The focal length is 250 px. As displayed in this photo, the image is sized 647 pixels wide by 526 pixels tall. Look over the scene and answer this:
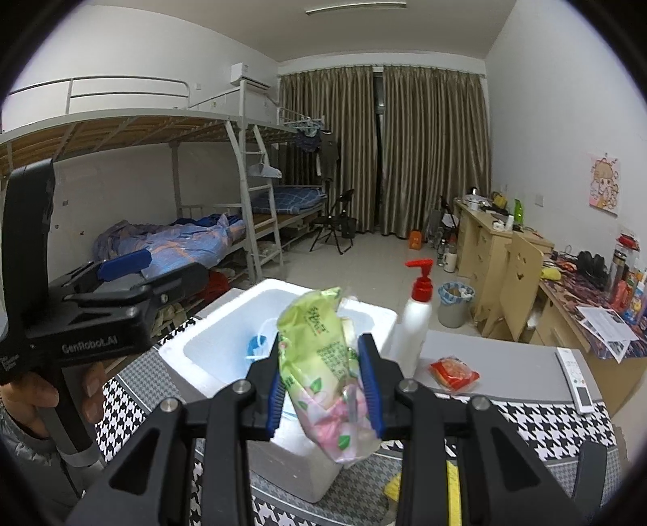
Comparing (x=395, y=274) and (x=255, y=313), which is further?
(x=395, y=274)

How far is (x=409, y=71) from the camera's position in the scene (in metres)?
2.578

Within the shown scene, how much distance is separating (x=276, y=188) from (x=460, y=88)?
10.778 feet

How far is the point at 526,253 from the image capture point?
815 mm

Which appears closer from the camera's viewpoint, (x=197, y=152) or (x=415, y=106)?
(x=197, y=152)

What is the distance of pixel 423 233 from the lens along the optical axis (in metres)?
3.355

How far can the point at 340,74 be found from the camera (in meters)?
2.942

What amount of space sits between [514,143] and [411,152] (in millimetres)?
1593

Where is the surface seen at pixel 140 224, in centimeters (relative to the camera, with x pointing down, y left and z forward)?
(-45.3, 163.2, 172.3)

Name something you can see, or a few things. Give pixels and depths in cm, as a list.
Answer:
- crinkly green tissue pack (323, 364): 9.1 cm

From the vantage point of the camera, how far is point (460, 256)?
236.6cm

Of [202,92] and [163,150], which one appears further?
[202,92]

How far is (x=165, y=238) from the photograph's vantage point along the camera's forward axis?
1.349 metres

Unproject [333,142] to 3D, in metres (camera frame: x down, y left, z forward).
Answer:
(-1.998, -0.135, 3.334)

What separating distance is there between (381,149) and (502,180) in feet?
6.167

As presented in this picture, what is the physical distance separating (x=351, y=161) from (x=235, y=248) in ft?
8.125

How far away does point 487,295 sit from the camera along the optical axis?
1.546 m

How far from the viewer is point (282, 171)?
12.894 feet
